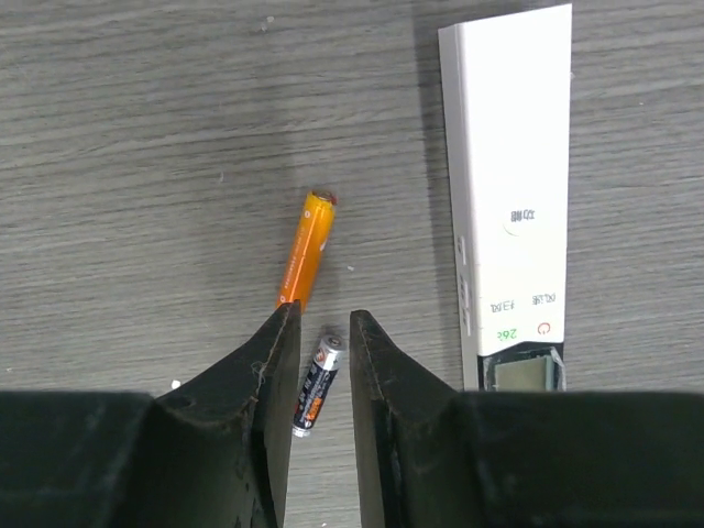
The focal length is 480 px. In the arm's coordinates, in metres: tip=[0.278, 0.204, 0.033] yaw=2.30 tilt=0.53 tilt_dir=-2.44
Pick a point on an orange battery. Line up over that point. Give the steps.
Orange battery: pixel (305, 250)
Spot straight below the gripper: (323, 290)
Offset right in the picture ≈ -0.006 m
Offset up in the picture ≈ 0.019 m
Picture right, in the arm's axes = (cos(yaw), sin(yaw)) = (cos(2.30), sin(2.30)) = (-0.666, 0.746)
Picture up, in the arm's axes = (-sin(yaw), cos(yaw)) = (-0.746, -0.666)
Move = offset right × picture right + offset up × picture up = -0.006 × (-0.666, 0.746) + 0.019 × (-0.746, -0.666) = (-0.010, -0.017) m
Goal = tip + move = (0.278, 0.204) + (-0.010, -0.017) = (0.268, 0.187) m
Distance to move = √((-0.010)² + (-0.017)²) = 0.01972 m
Lined up before moving (within 0.02 m)? 0.01972 < 0.02, so yes
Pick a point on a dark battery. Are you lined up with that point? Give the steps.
Dark battery: pixel (316, 385)
Spot straight below the gripper: (323, 290)
Offset right in the picture ≈ -0.002 m
Offset up in the picture ≈ -0.034 m
Picture right, in the arm's axes = (cos(yaw), sin(yaw)) = (cos(2.30), sin(2.30)) = (-0.666, 0.746)
Picture up, in the arm's axes = (-sin(yaw), cos(yaw)) = (-0.746, -0.666)
Move = offset right × picture right + offset up × picture up = -0.002 × (-0.666, 0.746) + (-0.034) × (-0.746, -0.666) = (0.027, 0.021) m
Goal = tip + move = (0.278, 0.204) + (0.027, 0.021) = (0.305, 0.225) m
Distance to move = √(0.027² + 0.021²) = 0.034 m
Lined up (within 0.02 m)? 0.034 ≥ 0.02, so no
